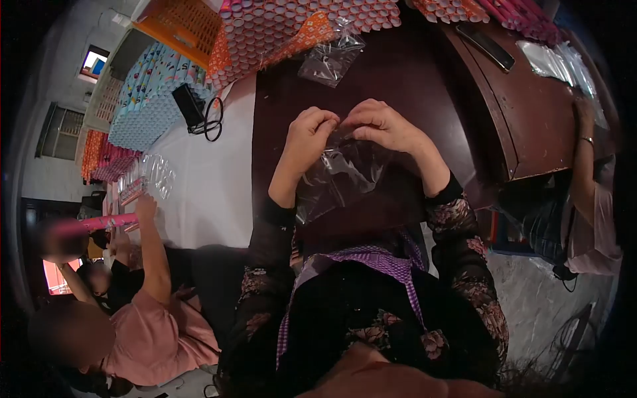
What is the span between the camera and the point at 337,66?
446 mm

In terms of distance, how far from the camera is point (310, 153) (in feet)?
0.977

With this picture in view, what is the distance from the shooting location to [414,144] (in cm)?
27.5

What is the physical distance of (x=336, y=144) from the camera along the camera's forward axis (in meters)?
0.410

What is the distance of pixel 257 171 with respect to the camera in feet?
1.691

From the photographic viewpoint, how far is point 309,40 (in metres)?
0.426

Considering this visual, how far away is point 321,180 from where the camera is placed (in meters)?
0.427

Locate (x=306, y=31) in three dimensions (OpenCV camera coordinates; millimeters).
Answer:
(-32, -442, 401)

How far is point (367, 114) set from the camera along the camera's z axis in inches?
11.39

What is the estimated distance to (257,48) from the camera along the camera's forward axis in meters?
0.447

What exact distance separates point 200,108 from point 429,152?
2.372 ft

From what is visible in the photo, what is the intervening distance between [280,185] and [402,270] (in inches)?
9.35

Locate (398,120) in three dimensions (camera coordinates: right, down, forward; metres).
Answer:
(0.116, -0.115, 0.264)

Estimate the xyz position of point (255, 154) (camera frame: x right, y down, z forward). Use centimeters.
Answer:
(-16.8, -12.1, 52.1)

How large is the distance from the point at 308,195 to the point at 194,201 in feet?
1.384
